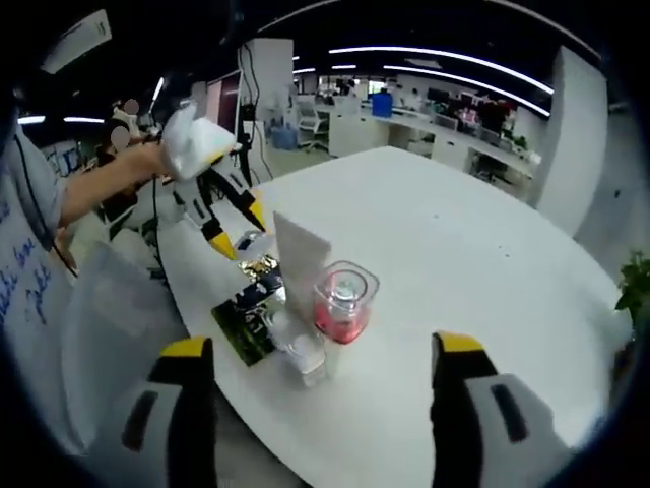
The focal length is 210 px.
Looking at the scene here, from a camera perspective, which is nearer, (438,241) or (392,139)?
(438,241)

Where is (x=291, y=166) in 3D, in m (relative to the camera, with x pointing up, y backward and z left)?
(1.002, -2.654, 0.408)

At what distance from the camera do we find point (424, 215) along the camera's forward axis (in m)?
0.512

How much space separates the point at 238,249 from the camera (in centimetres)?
29.6

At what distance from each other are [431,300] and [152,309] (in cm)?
46.5

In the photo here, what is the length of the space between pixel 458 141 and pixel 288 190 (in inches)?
80.13

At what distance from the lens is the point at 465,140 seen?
72.61 inches

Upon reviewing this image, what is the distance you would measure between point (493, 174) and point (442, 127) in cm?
101.8

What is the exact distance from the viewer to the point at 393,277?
353mm

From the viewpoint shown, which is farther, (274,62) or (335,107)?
(274,62)

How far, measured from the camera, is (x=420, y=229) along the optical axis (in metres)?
0.464

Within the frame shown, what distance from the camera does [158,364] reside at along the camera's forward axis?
64 mm

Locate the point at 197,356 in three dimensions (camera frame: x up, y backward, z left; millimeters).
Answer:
(-53, -77, 59)

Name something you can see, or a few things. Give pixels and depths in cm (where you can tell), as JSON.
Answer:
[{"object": "small clear bottle", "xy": [301, 352]}, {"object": "pink jar", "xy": [343, 303], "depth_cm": 13.5}, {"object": "white tube", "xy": [301, 262], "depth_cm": 16.1}]

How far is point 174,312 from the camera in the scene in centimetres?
28.7

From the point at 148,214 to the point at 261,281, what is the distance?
4.478 feet

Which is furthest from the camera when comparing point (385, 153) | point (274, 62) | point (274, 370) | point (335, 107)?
point (274, 62)

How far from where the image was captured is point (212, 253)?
394 mm
